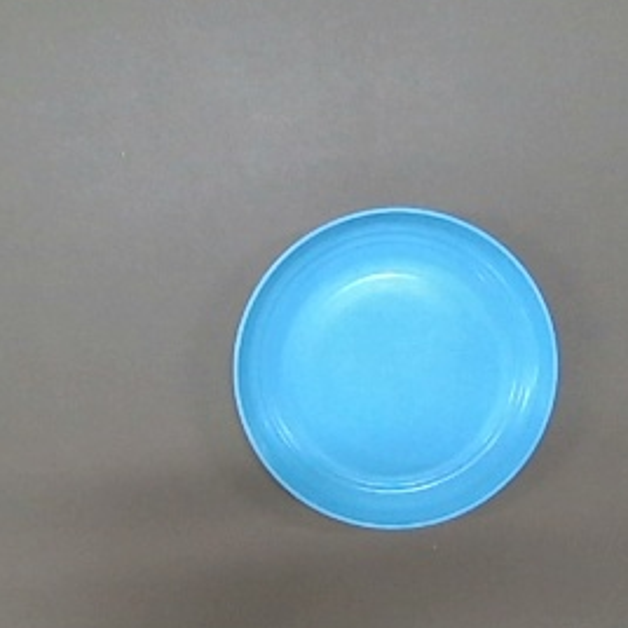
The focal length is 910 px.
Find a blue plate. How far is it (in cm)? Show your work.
Position in the image: (399, 340)
Endpoints: (235, 369), (556, 369)
Size in pixels = 556 − 235 = 321 px
Real size ≈ 19.5 cm
Distance from the camera = focal length × real size / size in pixels = 910 × 19.5 / 321 = 55.3 cm
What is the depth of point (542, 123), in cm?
55.4
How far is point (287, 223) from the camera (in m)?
0.564
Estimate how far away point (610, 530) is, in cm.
59.0
